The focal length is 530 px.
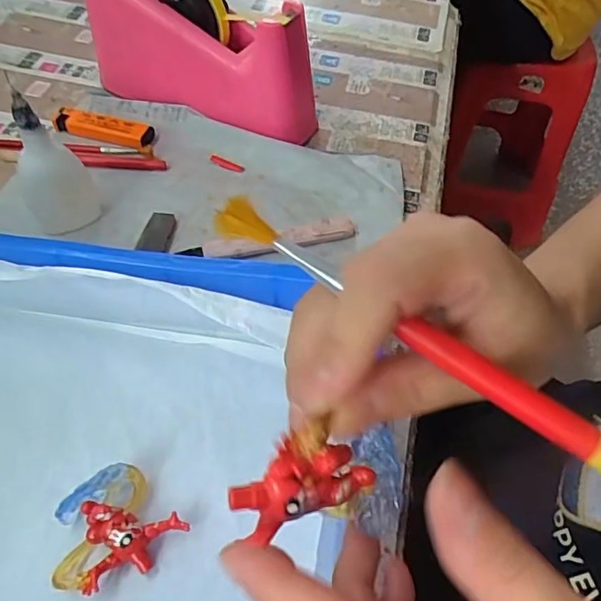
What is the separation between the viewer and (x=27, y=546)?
0.875 ft

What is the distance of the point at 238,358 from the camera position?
33.3cm

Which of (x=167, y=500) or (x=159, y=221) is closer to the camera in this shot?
(x=167, y=500)

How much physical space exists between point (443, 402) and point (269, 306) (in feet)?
0.56

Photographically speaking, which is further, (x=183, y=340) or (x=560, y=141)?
(x=560, y=141)

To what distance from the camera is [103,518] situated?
258 mm

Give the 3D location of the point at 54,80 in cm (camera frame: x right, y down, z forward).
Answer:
(-22.3, -20.0, 50.6)

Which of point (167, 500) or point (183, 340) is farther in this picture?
point (183, 340)

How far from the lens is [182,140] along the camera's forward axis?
45.5cm

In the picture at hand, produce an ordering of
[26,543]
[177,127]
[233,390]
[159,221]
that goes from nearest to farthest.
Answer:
[26,543] < [233,390] < [159,221] < [177,127]

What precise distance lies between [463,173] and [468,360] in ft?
5.38

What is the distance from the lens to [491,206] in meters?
1.37

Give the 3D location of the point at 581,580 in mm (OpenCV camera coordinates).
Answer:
(138, 138, 251)

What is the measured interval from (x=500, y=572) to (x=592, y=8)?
1.23 m

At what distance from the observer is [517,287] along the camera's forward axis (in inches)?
6.16

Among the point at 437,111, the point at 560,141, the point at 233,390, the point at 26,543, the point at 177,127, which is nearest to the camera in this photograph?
the point at 26,543

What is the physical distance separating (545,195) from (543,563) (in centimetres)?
145.6

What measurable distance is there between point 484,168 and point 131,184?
1.48 metres

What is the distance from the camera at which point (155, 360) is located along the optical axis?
1.095 feet

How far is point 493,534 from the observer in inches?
4.86

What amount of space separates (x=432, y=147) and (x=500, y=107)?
1.23 meters

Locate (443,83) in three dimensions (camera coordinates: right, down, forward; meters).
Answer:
(0.147, -0.222, 0.537)

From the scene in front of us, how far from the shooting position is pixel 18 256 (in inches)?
12.11
